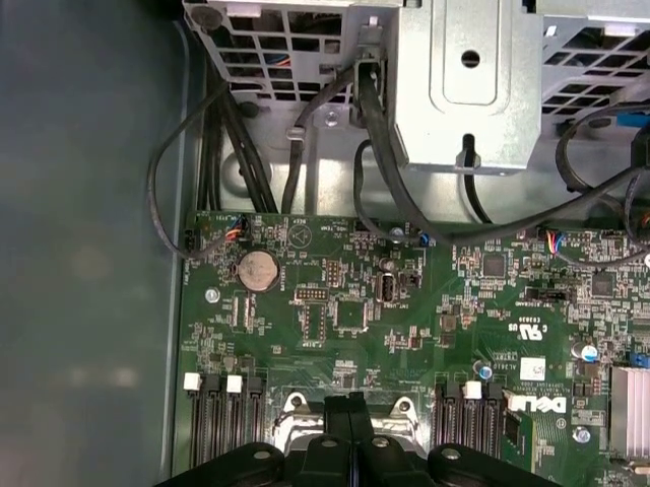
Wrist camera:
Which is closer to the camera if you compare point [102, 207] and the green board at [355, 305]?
point [102, 207]

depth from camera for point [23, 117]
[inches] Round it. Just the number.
4

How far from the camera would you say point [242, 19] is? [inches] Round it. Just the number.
6

